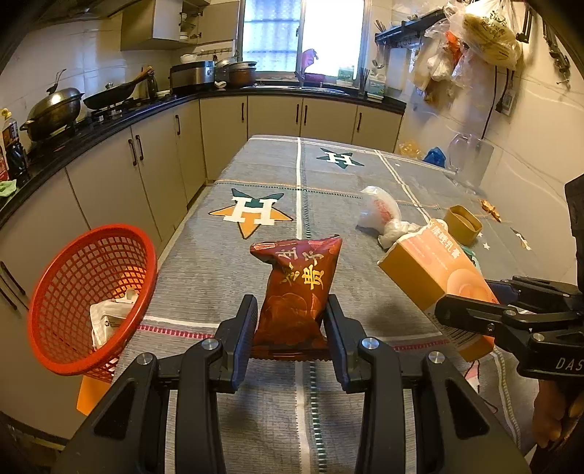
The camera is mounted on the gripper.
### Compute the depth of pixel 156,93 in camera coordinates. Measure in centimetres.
roughly 113.4 cm

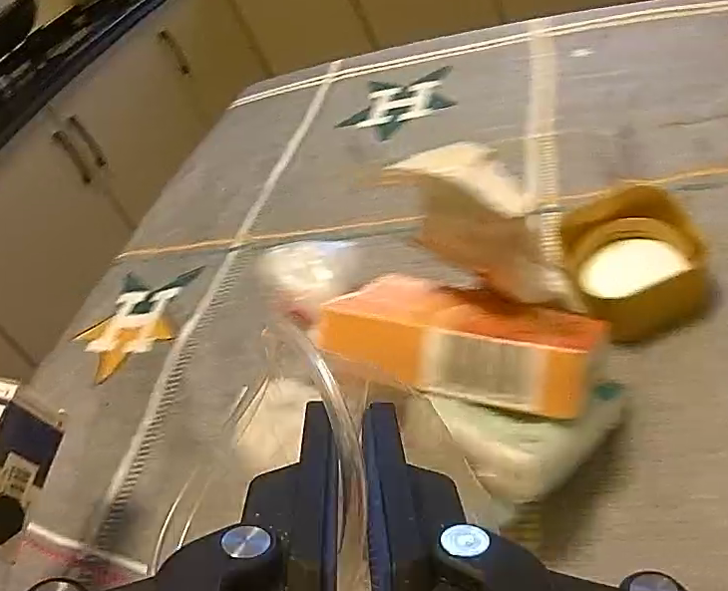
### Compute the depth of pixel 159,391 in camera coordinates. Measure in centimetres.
roughly 34.7 cm

